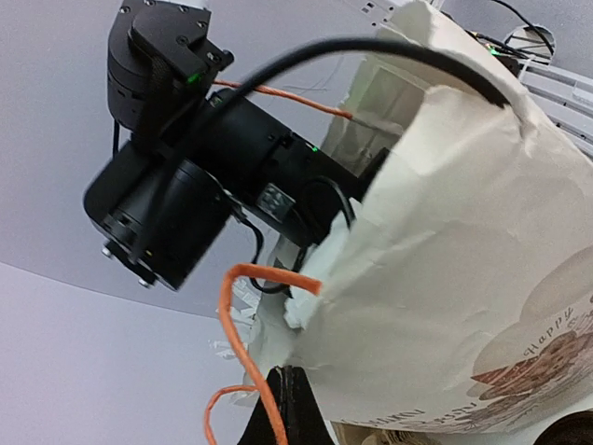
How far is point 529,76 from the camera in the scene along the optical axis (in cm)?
32.0

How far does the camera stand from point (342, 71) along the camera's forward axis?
22.20 inches

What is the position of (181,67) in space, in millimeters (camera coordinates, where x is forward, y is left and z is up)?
(138, 57, 77)

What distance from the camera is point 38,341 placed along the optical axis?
488 mm

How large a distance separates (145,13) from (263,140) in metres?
0.101

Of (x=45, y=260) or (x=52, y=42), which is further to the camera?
(x=45, y=260)

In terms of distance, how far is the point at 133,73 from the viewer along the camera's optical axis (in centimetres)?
13.8

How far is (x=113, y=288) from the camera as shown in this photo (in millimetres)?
700

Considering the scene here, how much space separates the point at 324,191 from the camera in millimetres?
170

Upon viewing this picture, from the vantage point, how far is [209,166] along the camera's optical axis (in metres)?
0.174

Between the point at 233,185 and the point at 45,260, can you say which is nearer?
the point at 233,185

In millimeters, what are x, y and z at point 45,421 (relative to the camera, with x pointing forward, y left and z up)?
(374, 459, -370)

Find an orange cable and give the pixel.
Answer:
[232,335]

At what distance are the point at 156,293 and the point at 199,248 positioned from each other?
68.4 cm

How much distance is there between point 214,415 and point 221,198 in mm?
628

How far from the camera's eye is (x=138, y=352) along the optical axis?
2.053 feet

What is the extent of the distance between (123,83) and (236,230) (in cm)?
56.2

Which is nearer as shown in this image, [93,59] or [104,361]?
[93,59]
